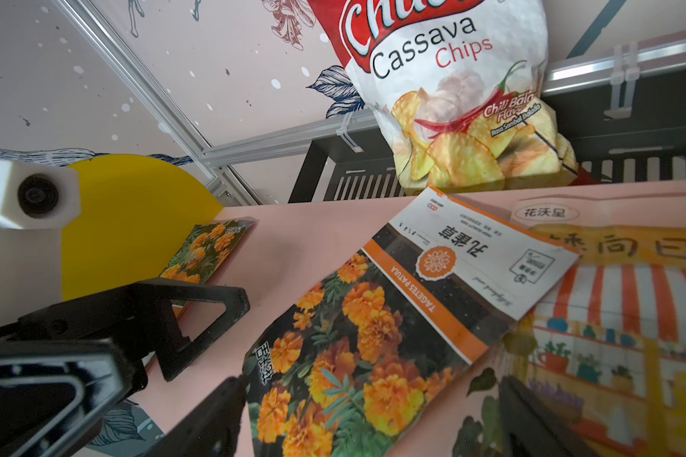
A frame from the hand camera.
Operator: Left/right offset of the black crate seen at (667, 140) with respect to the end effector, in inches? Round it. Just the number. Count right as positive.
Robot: +9
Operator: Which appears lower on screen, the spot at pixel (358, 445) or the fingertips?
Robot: the spot at pixel (358, 445)
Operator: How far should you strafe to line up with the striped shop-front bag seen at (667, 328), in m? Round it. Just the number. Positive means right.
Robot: +0.11
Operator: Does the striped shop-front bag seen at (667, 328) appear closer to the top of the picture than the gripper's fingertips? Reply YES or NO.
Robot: YES
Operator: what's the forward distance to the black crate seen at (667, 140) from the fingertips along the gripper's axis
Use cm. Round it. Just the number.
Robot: 16
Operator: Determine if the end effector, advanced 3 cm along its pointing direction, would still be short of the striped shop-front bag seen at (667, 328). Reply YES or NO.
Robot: NO
